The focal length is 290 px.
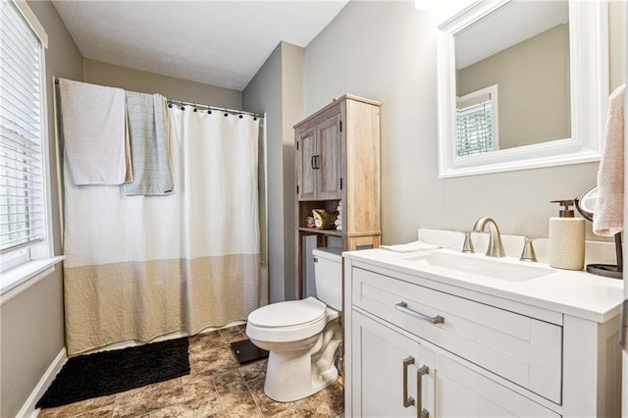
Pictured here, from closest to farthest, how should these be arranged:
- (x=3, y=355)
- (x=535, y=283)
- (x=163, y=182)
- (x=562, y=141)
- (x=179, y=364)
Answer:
1. (x=535, y=283)
2. (x=562, y=141)
3. (x=3, y=355)
4. (x=179, y=364)
5. (x=163, y=182)

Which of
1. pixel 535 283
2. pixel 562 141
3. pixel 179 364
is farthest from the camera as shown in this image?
pixel 179 364

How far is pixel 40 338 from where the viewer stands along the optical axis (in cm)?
163

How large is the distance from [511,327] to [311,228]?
4.79 ft

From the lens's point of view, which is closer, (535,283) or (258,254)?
(535,283)

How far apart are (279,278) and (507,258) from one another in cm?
183

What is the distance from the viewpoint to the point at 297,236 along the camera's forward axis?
213cm

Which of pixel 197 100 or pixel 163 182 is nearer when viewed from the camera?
pixel 163 182

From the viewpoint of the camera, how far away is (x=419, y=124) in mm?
1485

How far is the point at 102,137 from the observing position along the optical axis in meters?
2.12

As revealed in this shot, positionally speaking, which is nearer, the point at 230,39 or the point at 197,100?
the point at 230,39

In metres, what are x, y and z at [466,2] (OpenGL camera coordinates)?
(0.67, 0.91, -1.27)

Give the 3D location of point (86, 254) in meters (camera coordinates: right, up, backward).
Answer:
(-1.67, -0.33, -2.12)

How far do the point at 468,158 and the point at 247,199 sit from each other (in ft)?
6.22

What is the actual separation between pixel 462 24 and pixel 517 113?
1.63ft

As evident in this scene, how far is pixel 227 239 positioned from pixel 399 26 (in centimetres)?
206

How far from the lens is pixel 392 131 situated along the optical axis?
164 centimetres

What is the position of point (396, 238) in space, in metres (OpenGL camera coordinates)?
(0.47, -0.17, -1.63)

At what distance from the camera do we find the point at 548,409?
2.08 feet

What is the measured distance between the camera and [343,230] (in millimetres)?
1615

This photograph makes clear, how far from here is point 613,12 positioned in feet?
2.88

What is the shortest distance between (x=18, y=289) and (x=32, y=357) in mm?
490

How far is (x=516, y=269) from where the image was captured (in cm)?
100
